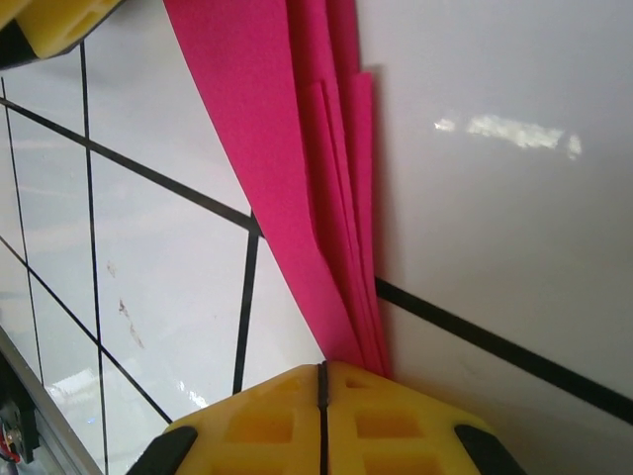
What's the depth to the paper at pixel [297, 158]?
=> 8.1 cm.
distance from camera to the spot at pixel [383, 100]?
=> 7.3 cm.
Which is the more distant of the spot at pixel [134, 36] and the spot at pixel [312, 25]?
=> The spot at pixel [134, 36].
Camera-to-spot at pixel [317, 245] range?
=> 8.3 cm.
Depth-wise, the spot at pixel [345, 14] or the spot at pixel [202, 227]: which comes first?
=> The spot at pixel [345, 14].
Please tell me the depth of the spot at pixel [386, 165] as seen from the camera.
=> 7.6 cm.
